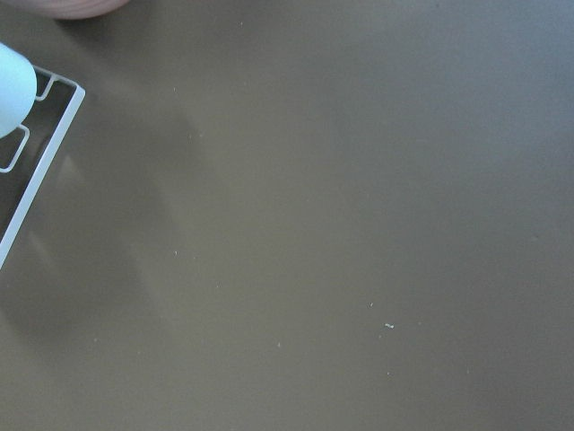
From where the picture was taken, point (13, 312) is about 35.3 cm away.
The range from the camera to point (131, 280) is 35.4 cm.
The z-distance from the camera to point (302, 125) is 36.2 cm.
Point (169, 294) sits 35.3 cm from the camera.
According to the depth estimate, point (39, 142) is 36.0 cm from the camera.
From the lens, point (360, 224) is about 35.5 cm away.
